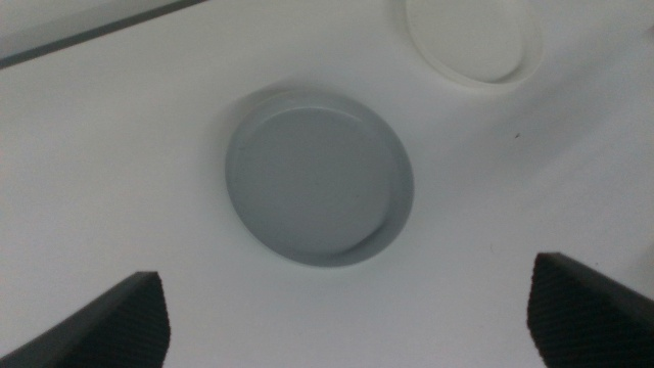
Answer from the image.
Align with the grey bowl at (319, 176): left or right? left
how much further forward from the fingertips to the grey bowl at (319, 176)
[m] 0.32
